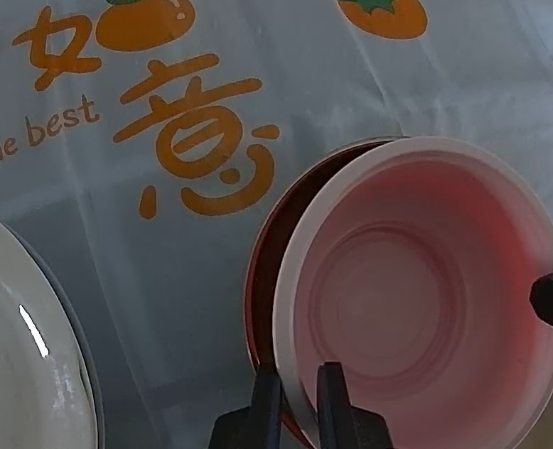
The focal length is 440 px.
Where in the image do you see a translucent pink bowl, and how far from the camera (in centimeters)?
[421, 315], 18.0 centimeters

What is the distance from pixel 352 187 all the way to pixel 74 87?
16.0 centimetres

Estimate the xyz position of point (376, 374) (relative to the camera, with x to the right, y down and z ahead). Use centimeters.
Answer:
(4.2, 6.3, 17.4)

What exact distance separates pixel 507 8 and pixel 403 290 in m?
0.267

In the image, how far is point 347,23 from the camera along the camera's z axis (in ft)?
0.807

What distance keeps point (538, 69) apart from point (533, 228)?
210 mm

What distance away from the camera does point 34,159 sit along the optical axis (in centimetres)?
19.3

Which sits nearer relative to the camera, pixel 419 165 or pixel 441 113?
pixel 419 165

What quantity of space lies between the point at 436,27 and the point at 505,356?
0.713ft

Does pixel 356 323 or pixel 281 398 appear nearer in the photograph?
pixel 281 398

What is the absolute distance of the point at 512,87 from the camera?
0.264 m

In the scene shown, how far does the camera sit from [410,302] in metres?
0.179

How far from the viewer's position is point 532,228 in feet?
0.469

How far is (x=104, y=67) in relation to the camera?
0.691 ft

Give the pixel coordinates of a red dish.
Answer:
(269,258)

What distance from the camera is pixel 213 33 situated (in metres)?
0.227

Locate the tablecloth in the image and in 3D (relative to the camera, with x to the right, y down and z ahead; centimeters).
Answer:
[219, 59], at (-3.1, -9.0, 22.4)

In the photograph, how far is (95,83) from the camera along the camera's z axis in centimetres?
20.7

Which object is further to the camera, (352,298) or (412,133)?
(412,133)

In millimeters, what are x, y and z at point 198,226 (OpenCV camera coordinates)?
(-36, 1, 201)
